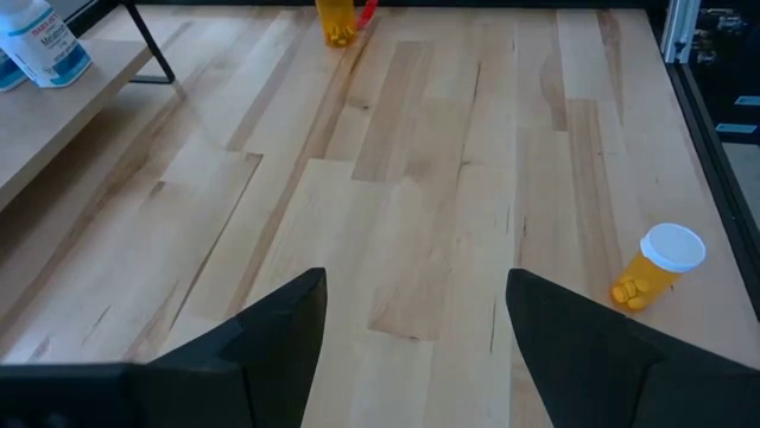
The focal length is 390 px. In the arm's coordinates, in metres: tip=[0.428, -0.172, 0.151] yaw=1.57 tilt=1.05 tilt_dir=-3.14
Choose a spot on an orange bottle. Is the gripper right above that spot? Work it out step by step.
Orange bottle: at (659, 264)
Spot straight below the gripper: (406, 410)
Gap right in the picture ≈ 0.130 m
Gap up in the picture ≈ 0.051 m
Picture right, in the arm's axes = (cos(yaw), sin(yaw)) = (cos(1.57), sin(1.57)) = (0.001, 1.000)
Picture up, in the arm's axes = (-sin(yaw), cos(yaw)) = (-1.000, 0.001)
Move = gap right × picture right + gap up × picture up = 0.130 × (0.001, 1.000) + 0.051 × (-1.000, 0.001) = (-0.051, 0.130) m
Target = tip + move = (0.428, -0.172) + (-0.051, 0.130) = (0.377, -0.042) m
Distance to move = √((-0.051)² + 0.130²) = 0.140 m
Lined up (within 0.02 m)? 0.140 ≥ 0.02, so no
